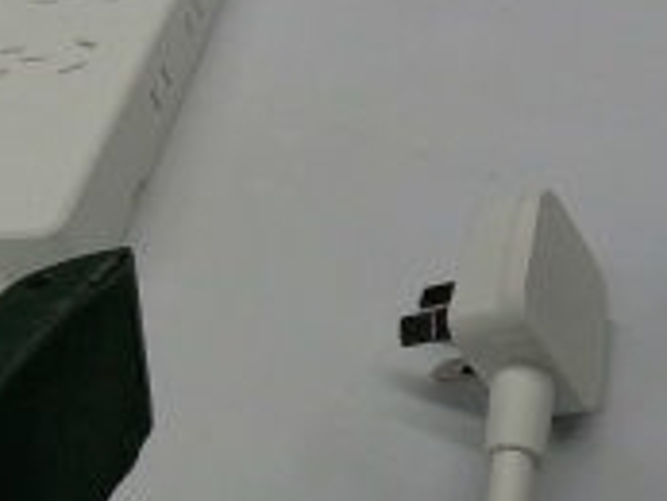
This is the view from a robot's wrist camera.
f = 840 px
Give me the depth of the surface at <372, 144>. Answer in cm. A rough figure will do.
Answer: 24
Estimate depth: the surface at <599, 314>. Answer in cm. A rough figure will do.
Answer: 17
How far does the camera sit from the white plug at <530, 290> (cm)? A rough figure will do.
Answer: 15
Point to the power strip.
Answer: <1, 75>
